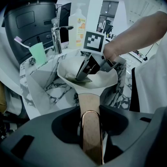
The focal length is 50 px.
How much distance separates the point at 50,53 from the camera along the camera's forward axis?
252mm

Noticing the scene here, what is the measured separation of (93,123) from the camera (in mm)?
67

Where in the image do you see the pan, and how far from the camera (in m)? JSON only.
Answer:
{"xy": [110, 77], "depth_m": 0.264}

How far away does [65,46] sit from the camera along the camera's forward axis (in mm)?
302

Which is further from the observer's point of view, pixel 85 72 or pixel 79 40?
pixel 79 40

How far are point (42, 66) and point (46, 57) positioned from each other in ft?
0.292

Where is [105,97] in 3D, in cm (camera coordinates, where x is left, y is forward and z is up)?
(-11.2, 23.8, -7.7)

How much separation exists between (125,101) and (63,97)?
0.270m

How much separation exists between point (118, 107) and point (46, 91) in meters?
0.352

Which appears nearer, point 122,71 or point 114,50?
point 114,50

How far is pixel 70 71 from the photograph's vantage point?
31.7 cm

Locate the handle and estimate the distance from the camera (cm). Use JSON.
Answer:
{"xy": [88, 102], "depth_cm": 10.1}

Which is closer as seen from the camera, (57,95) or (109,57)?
(109,57)

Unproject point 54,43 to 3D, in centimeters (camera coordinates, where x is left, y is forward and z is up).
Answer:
(16.4, 20.5, 21.2)

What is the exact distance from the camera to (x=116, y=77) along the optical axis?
20.3 cm

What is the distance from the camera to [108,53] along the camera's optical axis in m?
0.138

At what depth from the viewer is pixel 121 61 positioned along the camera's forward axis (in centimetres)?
24.1

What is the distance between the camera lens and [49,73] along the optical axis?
256mm

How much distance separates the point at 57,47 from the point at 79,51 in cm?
16.2
